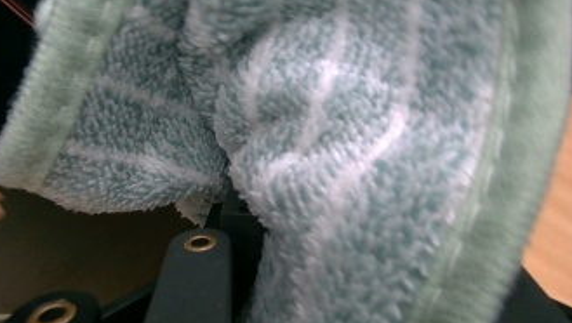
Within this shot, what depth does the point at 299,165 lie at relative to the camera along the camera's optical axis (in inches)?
2.64

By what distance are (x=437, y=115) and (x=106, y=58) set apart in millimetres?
64

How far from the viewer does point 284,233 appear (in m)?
0.068

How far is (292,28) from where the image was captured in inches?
2.82

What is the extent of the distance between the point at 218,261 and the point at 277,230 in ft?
0.045

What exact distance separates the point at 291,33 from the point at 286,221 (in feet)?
0.115

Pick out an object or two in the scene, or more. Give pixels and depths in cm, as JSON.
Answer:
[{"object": "pale green striped towel", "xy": [336, 139], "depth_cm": 6.5}]

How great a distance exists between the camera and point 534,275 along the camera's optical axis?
0.229 meters

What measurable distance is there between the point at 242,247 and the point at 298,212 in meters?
0.027

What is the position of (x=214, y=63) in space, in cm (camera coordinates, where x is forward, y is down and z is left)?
(8.1, -2.1, 1.5)

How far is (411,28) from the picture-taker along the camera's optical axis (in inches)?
2.41

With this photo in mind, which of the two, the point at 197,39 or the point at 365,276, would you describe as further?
the point at 197,39

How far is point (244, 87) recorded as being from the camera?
0.249 feet

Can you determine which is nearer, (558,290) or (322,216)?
(322,216)

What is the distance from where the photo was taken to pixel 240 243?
0.086m

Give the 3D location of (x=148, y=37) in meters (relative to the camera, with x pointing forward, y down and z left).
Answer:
(0.079, -0.026, 0.029)

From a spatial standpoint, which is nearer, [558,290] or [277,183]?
[277,183]

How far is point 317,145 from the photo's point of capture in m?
0.067
